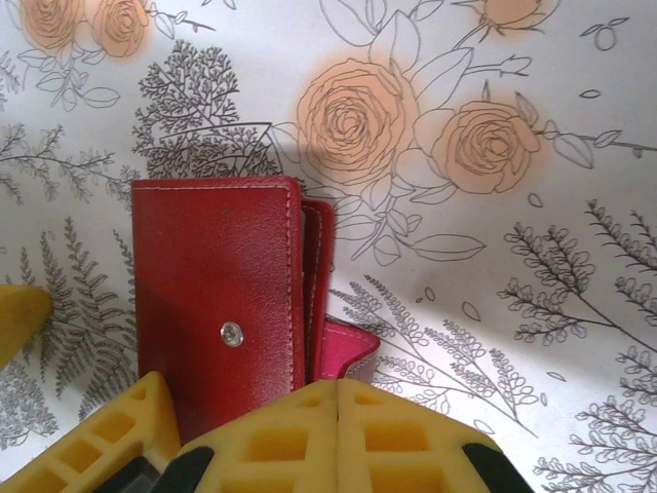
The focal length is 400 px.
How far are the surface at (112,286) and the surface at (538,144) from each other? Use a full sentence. A straight line from the surface at (112,286) to the surface at (538,144) would be 17.3 centimeters long.
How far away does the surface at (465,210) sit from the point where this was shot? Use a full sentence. The distance between the lens and the surface at (465,210) is 11.8 centimeters.
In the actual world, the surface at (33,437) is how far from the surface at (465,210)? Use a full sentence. The distance of the surface at (33,437) from the surface at (465,210) is about 24.6 centimeters.
